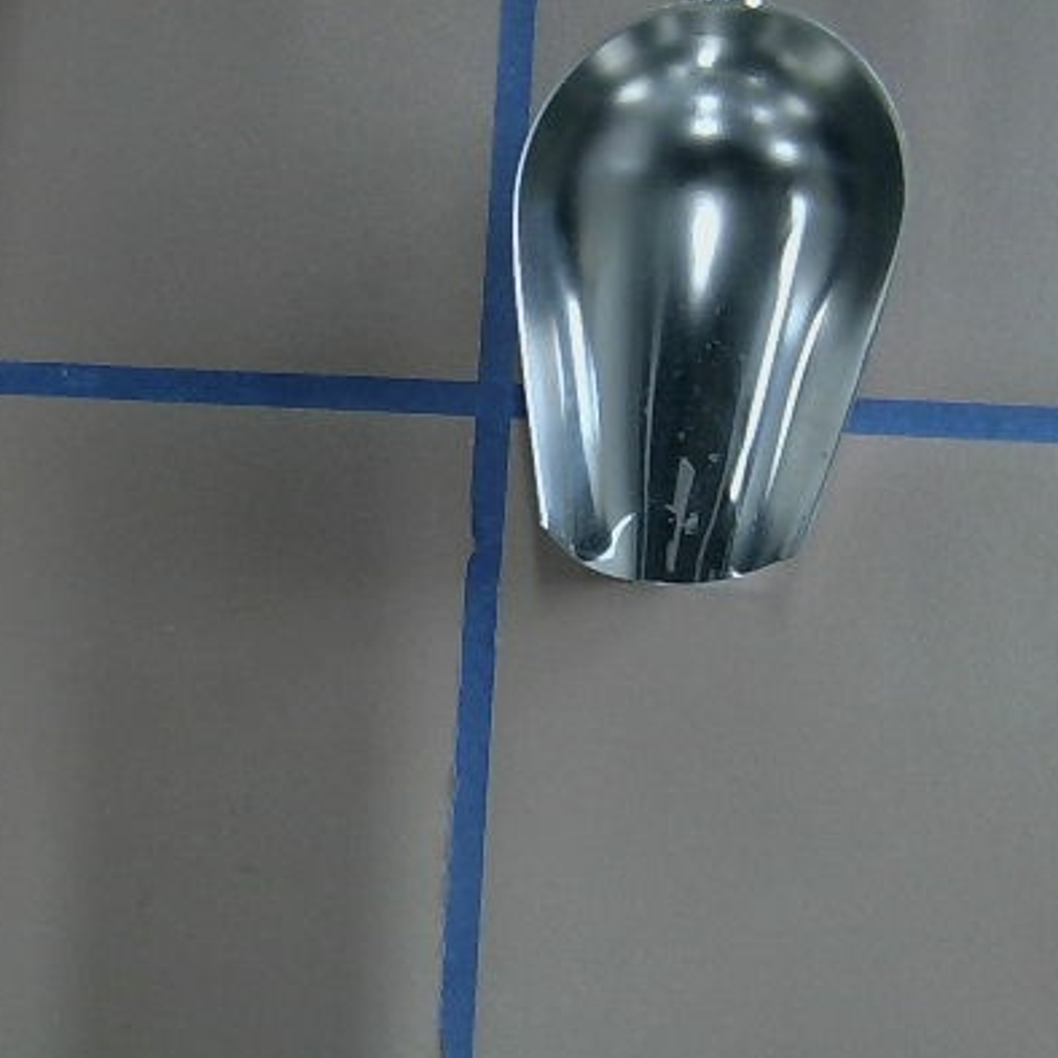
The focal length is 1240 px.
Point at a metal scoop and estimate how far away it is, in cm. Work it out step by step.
Pixel: (707, 294)
Endpoints: (514, 237), (898, 237)
Apparent span = 898 − 514 = 384 px
Actual span ≈ 9.5 cm
Distance from the camera = focal length × actual span ÷ apparent span = 1240 × 9.5 ÷ 384 = 30.7 cm
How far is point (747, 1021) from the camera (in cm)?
34.6
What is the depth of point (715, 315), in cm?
31.9
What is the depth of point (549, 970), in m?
0.351
